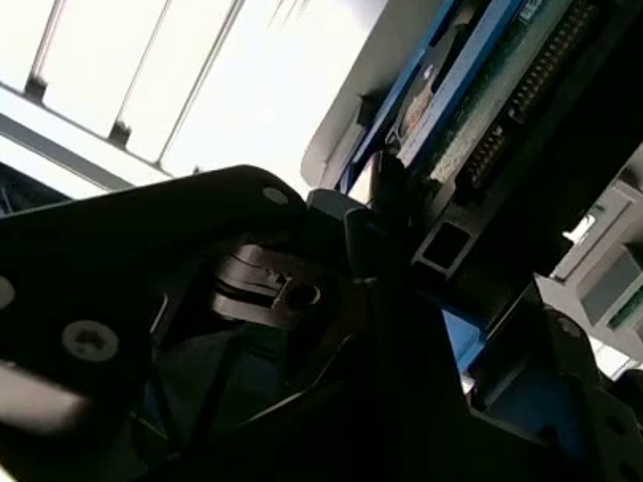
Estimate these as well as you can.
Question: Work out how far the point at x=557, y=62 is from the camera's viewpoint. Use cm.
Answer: 10.5 cm.

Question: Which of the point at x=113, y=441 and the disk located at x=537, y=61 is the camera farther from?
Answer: The disk located at x=537, y=61.

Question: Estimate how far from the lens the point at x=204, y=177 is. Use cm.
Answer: 11.2 cm.

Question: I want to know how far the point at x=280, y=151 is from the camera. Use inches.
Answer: 11.3 in.

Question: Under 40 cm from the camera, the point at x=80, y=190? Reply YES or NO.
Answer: YES.

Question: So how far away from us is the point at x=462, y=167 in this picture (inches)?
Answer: 4.6 in.

